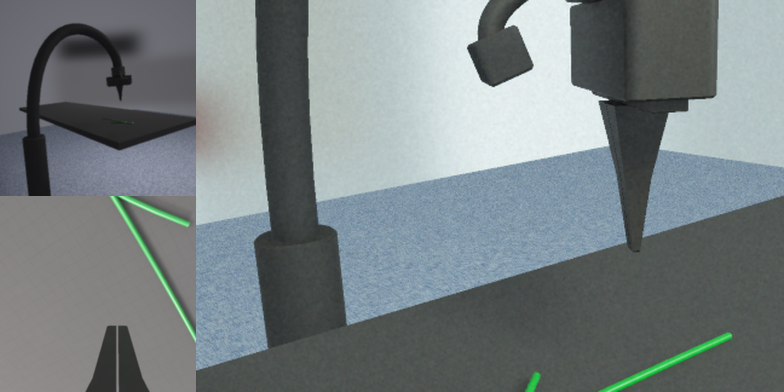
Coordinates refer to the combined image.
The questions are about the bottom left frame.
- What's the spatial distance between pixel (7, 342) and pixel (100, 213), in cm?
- 20.4 centimeters.
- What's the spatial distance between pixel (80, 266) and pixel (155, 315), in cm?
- 10.5 centimeters.
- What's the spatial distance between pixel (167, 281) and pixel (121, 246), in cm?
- 6.5 centimeters.
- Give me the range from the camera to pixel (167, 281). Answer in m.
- 0.213 meters.
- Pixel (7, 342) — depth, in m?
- 0.272 meters.
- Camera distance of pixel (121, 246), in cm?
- 20.3 centimeters.
